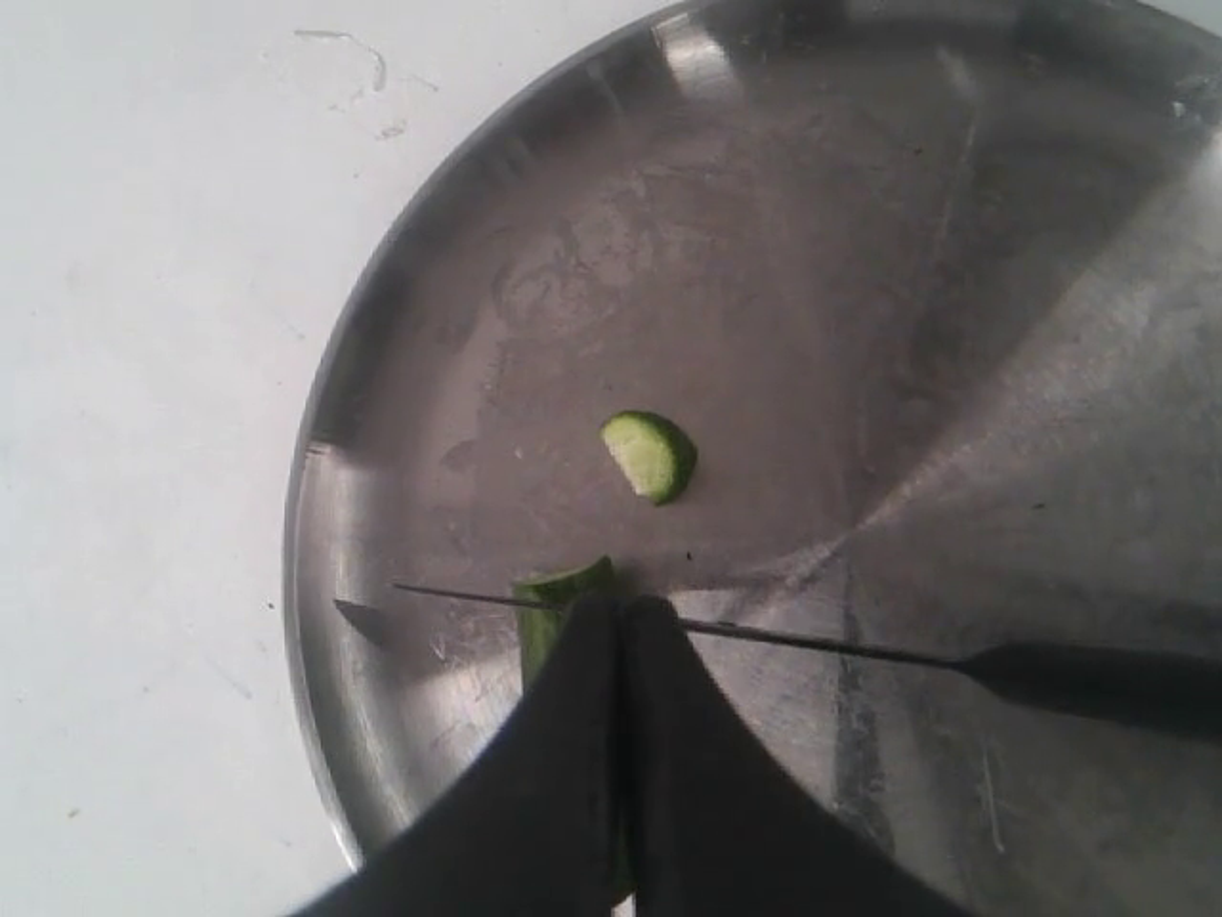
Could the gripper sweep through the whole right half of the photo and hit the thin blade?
yes
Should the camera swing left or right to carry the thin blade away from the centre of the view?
left
